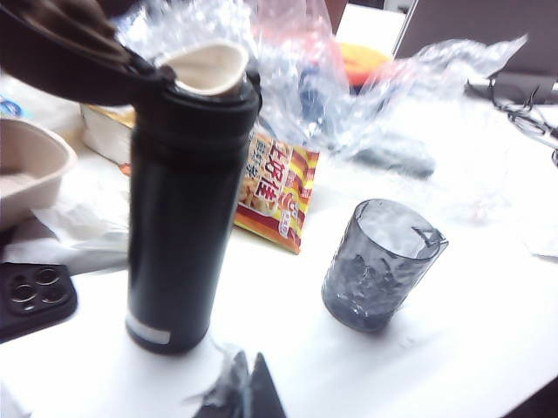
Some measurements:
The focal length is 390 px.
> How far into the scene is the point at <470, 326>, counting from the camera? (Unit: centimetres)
Roughly 40.4 centimetres.
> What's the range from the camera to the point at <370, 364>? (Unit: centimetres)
Maybe 33.7 centimetres.
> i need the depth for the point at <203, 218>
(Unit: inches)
Estimated at 8.6 inches.
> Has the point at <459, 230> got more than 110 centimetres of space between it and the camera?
no
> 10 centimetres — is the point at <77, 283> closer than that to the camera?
no
